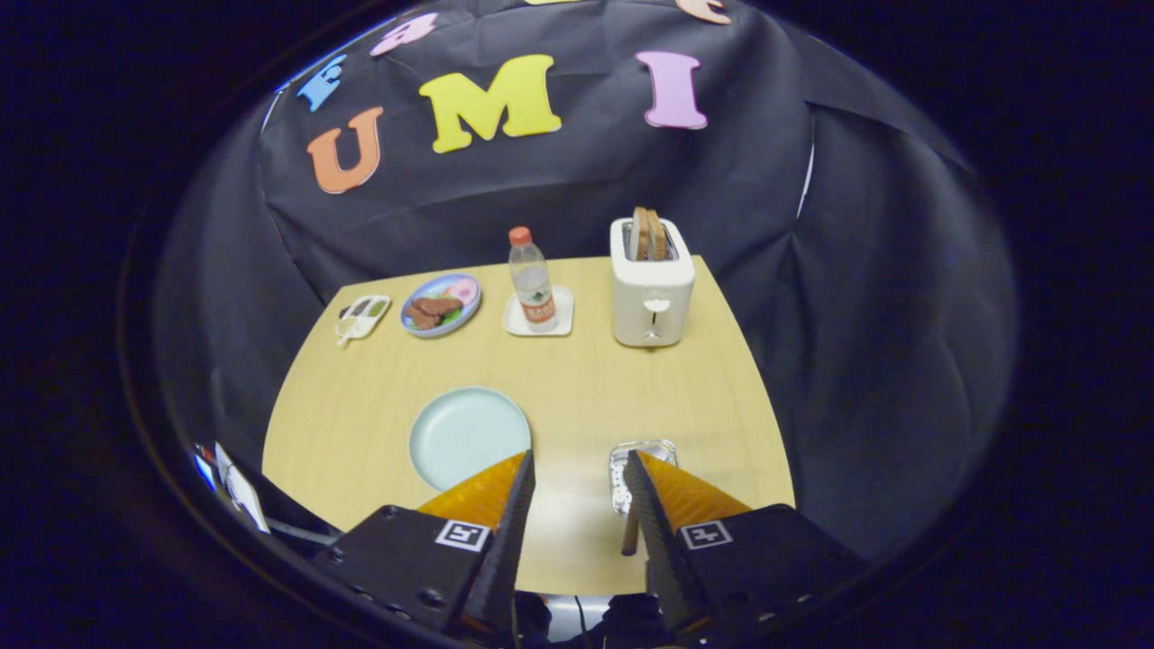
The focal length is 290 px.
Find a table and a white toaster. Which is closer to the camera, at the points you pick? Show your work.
Table: at (577, 379), depth ≈ 47.7 cm
White toaster: at (650, 286), depth ≈ 39.2 cm
Comparison: 39.2 < 47.7
Closer: white toaster
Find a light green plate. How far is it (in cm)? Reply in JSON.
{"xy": [469, 438], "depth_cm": 40.0}
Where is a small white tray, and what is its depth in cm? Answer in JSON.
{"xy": [362, 317], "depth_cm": 60.6}
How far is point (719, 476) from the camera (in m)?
0.326
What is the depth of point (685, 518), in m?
0.075
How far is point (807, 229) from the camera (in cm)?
60.2
